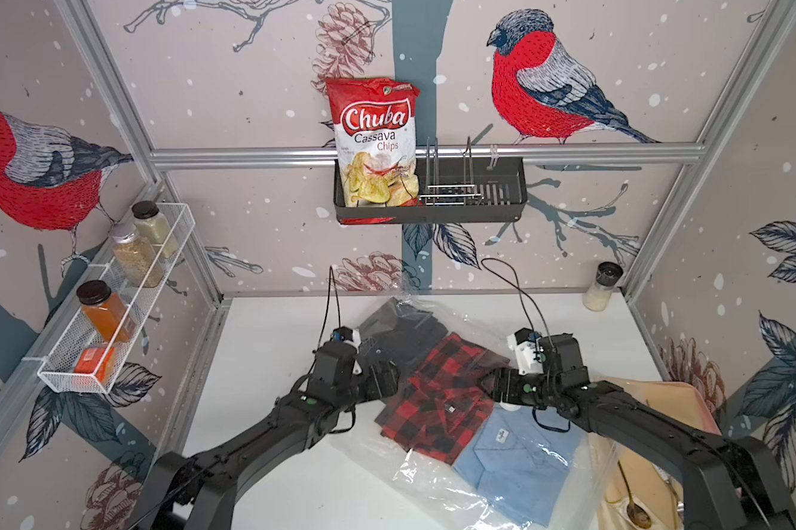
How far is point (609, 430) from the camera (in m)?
0.619
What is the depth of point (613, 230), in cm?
116.5
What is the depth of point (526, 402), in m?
0.812
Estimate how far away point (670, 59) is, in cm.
84.2
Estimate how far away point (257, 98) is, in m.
0.899
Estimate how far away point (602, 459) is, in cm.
89.3
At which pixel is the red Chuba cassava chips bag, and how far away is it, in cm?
(374, 121), 83.1 cm
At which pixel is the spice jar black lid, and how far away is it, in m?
(143, 210), 0.817 m
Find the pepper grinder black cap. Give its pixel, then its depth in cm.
(608, 274), 111.6 cm
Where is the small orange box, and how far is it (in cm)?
(91, 361), 68.2 cm
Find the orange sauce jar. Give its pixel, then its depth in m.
(102, 307), 0.670 m
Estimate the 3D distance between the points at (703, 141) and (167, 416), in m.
1.363
